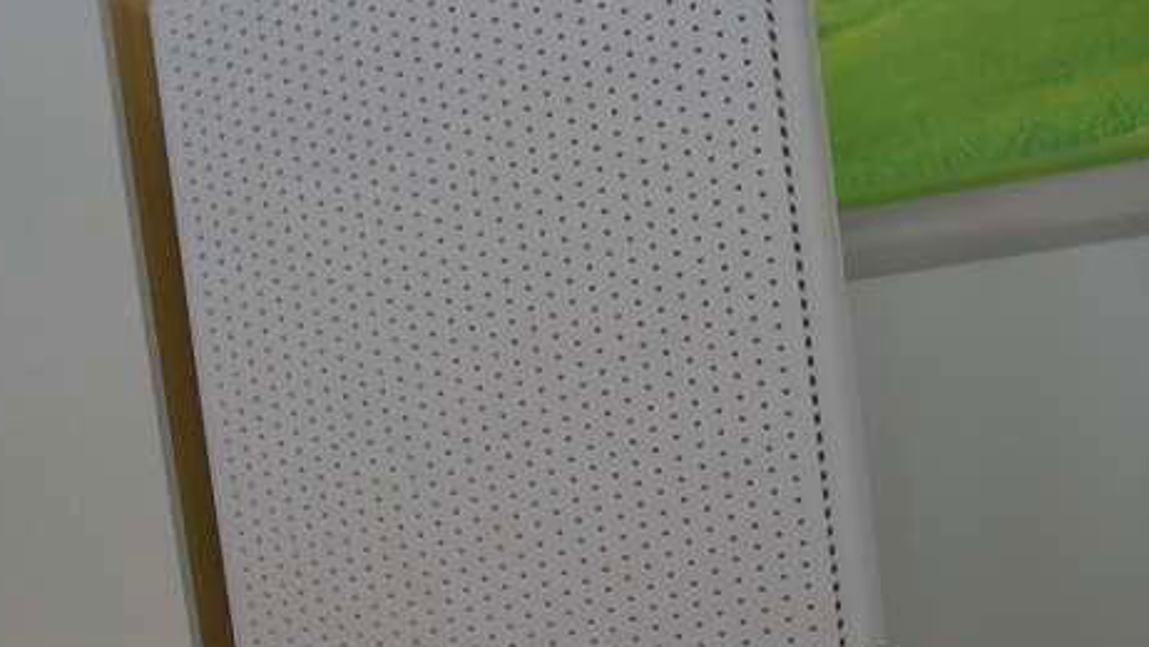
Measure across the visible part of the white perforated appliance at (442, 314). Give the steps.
Actual size: about 54.3 cm
Edge pixels: (195, 345), (839, 265)
Apparent size = sqrt((839 - 195)^2 + (345 - 265)^2) = 649 px
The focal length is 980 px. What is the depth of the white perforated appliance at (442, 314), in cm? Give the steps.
Depth = focal length * actual size / apparent size = 980 * 54.3 / 649 = 82.0 cm
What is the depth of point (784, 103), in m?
0.703
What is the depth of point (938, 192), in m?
1.160
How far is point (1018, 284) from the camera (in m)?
1.144
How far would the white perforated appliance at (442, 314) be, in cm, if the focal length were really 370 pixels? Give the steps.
Depth = focal length * actual size / apparent size = 370 * 54.3 / 649 = 31.0 cm
